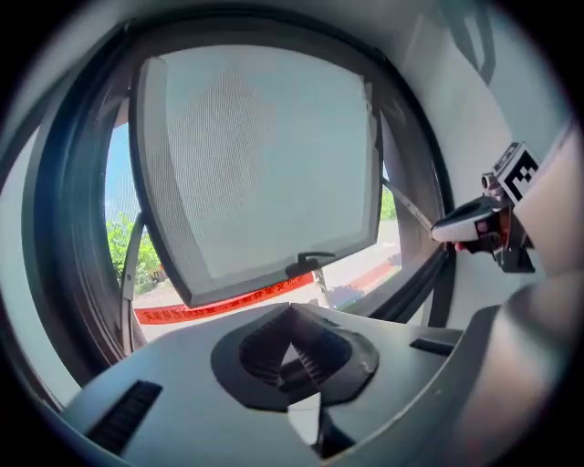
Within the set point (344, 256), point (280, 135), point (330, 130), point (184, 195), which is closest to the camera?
point (184, 195)

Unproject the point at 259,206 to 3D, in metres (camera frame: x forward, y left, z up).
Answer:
(0.383, 0.095, 0.076)

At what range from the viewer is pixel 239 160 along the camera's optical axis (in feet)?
1.05

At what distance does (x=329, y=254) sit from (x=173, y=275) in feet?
1.58

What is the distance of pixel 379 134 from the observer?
16.77 inches

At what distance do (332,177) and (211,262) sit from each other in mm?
479

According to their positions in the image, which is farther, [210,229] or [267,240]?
[267,240]

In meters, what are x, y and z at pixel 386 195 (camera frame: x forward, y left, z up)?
(0.523, -0.407, 0.164)

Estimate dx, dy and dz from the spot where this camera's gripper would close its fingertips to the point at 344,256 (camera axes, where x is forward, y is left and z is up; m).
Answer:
(0.421, -0.199, -0.042)

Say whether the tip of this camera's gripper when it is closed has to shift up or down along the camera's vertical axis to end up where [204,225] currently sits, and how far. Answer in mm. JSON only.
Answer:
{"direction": "up", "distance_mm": 74}

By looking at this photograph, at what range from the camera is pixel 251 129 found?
0.31 m

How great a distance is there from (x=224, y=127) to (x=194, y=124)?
0.248ft

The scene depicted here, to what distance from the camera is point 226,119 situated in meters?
0.27

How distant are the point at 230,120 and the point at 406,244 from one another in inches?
31.30

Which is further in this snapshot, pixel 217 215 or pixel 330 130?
pixel 330 130

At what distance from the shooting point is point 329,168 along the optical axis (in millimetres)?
433

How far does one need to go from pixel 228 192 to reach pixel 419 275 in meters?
0.53

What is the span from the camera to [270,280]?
0.44 metres

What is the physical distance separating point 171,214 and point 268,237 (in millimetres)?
283

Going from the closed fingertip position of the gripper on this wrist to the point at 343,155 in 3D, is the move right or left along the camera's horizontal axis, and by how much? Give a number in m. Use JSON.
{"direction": "right", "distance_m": 0.172}

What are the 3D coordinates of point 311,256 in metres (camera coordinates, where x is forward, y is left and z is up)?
(0.482, -0.066, -0.084)

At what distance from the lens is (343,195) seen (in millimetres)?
490

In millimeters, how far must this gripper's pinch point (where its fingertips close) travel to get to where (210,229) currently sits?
338

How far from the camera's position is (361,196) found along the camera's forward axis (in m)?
0.53

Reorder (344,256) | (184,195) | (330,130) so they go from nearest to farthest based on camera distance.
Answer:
1. (184,195)
2. (330,130)
3. (344,256)

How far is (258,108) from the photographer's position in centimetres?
29.0

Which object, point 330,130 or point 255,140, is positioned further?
point 330,130
